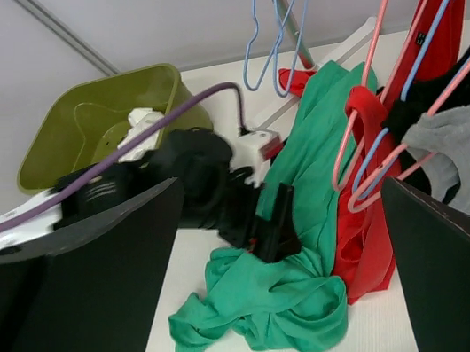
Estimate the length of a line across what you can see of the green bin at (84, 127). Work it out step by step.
Physical span ~ 39.9 cm
Opposite edges: (18, 171), (170, 65)
Span in pixels = sqrt((170 - 18)**2 + (171 - 65)**2) = 185 px
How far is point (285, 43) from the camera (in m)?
0.850
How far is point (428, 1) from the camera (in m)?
0.369
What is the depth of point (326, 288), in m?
0.493
